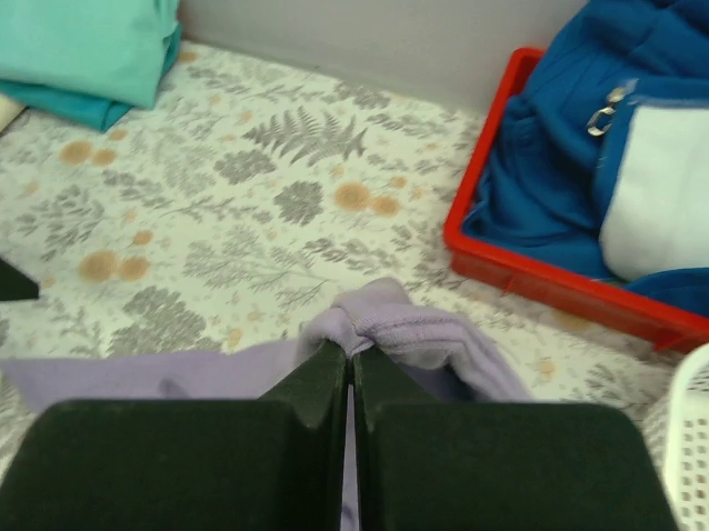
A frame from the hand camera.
Question: the camera and the purple t-shirt @ (427, 338) less than 20 centimetres apart? Yes or no?
Answer: Yes.

Question: Is distance camera to the white basket @ (690, 416) smaller than 19 centimetres? Yes or no?
Answer: No.

Question: farther from camera: the floral table @ (221, 210) than the red tray @ (532, 286)? Yes or no?
Answer: Yes.

Question: Quick one: depth of the darker teal t-shirt @ (93, 107) in centimetres? Number only.
Answer: 55.6

Question: Q: distance between the blue jacket @ (555, 154) and the floral table @ (221, 210) in centimetres? Number only.
Answer: 36.0

